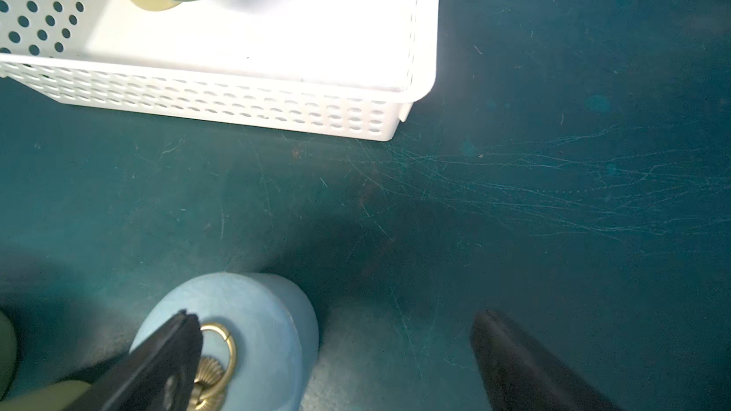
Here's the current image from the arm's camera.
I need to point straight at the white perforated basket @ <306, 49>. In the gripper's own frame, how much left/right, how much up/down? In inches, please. To center the white perforated basket @ <306, 49> on the tool axis, the gripper moves 1.0 inches left and 2.2 inches up.
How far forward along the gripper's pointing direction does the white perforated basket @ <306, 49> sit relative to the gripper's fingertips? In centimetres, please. The approach-axis offset between the TCP and the white perforated basket @ <306, 49> is 24.5 centimetres.
